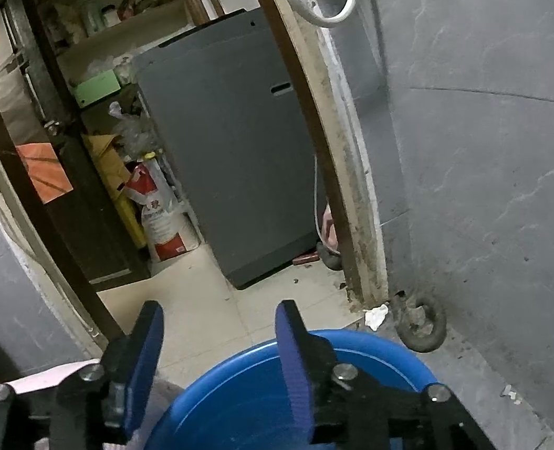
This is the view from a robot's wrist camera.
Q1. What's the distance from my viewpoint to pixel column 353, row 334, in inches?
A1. 12.0 in.

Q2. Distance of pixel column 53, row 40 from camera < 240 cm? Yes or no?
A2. yes

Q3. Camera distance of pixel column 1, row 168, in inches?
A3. It's roughly 18.7 in from the lens.

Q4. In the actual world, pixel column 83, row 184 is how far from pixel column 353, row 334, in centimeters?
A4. About 130.4 cm apart.

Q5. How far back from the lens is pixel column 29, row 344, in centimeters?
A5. About 56.4 cm.

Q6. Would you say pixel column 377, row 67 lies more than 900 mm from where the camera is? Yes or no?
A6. no

